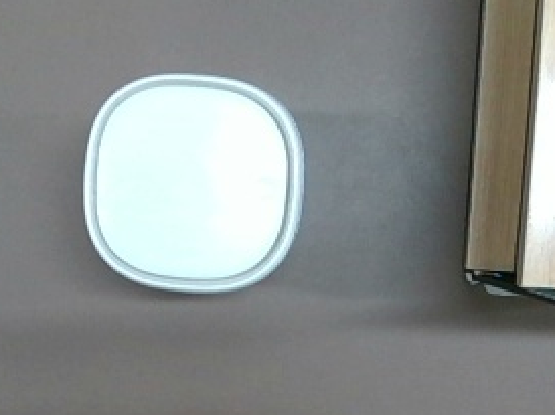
Prompt: If a marble started at the lid and rolled straight toward the left edge of the photo, would it cross the photo's centre line?
Response: no

Prompt: Where should a robot be, left or right of the lid, to pull it away from the side edge of the picture it's nearest?
Response: right

